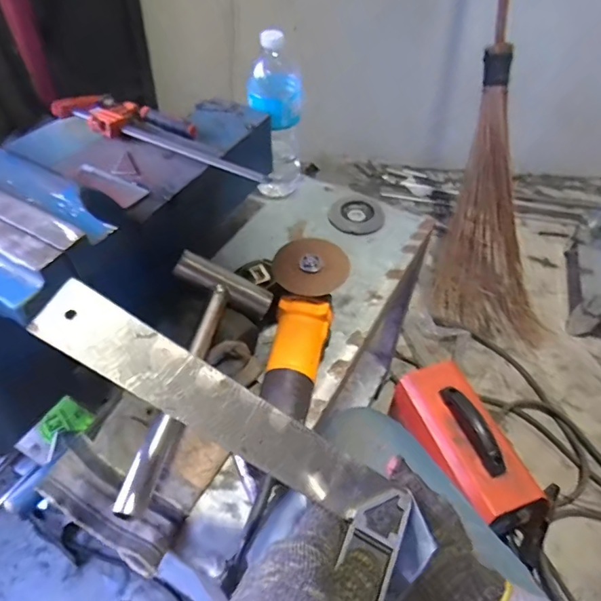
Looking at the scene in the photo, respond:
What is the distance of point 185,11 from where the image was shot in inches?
56.05

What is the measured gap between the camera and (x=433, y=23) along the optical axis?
1.461 meters

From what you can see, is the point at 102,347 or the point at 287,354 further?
the point at 287,354

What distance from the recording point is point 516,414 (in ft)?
3.818

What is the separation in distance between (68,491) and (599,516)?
105.1cm

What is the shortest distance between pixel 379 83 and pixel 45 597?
1.779 meters

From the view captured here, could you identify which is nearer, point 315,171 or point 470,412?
point 470,412

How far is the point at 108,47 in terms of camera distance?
4.565 ft

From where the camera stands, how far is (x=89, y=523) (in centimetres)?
46.9

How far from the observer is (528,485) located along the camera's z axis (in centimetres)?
85.0

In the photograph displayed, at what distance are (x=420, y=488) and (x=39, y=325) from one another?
1.005 ft

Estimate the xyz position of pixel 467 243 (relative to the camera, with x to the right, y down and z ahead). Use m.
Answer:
(0.483, -0.166, 1.393)

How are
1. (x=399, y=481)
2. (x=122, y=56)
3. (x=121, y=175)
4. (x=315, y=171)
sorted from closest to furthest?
(x=399, y=481) → (x=121, y=175) → (x=122, y=56) → (x=315, y=171)

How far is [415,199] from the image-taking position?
1737mm

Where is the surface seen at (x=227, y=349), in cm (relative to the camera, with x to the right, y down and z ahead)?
(-8.3, 5.6, 54.5)

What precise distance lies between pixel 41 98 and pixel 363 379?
139.8 cm

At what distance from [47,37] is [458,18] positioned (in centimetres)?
121.3

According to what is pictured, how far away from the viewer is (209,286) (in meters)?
0.570

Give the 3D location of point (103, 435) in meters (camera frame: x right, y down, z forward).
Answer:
(-0.208, 0.143, 0.508)

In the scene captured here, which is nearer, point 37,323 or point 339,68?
point 37,323

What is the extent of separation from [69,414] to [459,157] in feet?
5.389

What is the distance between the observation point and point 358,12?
156.4 cm

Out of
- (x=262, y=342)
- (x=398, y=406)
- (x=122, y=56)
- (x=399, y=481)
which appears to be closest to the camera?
(x=399, y=481)
